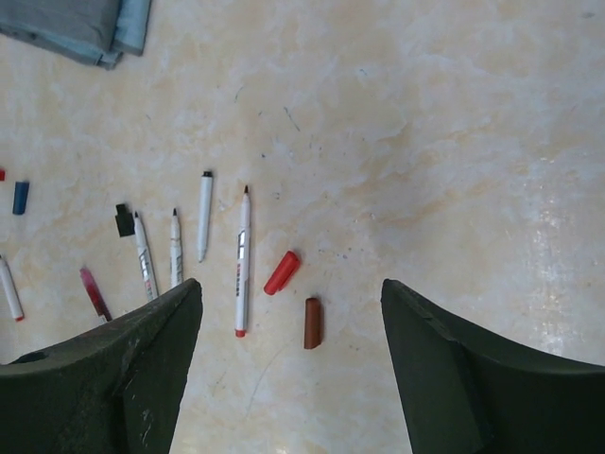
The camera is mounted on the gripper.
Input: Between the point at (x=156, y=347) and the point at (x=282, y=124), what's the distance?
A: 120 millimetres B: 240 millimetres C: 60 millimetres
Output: B
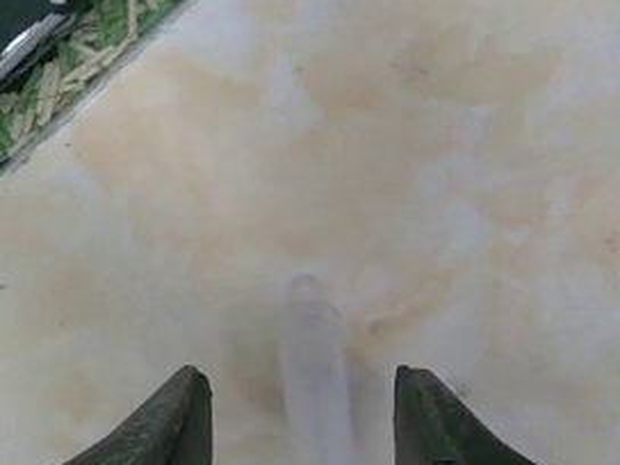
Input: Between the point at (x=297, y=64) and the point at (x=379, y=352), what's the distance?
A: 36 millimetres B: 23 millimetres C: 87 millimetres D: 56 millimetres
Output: D
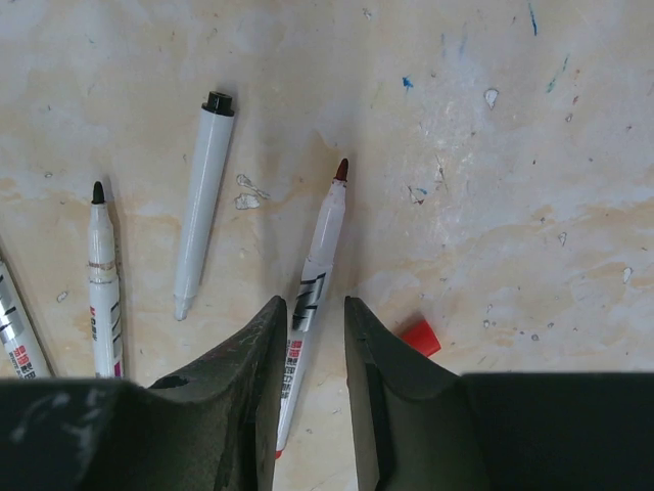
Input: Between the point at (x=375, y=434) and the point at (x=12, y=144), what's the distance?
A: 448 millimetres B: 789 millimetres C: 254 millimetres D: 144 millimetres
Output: D
